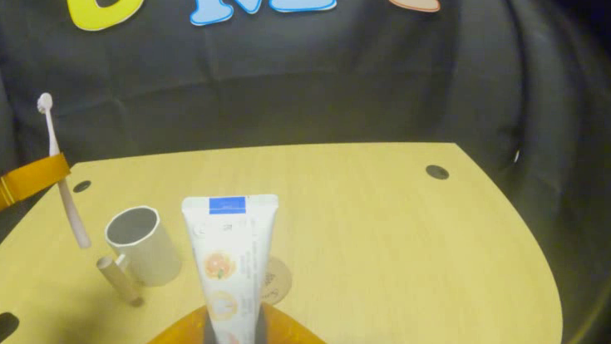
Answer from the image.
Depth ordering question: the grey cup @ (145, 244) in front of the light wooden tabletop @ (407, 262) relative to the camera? yes
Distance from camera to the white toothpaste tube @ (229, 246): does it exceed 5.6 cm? yes
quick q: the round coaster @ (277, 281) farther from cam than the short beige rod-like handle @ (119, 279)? yes
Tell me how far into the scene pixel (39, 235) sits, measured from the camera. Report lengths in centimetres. 33.7 cm
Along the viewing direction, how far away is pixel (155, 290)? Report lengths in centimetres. 27.7 cm
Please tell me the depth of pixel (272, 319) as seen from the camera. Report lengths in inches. 4.5 in
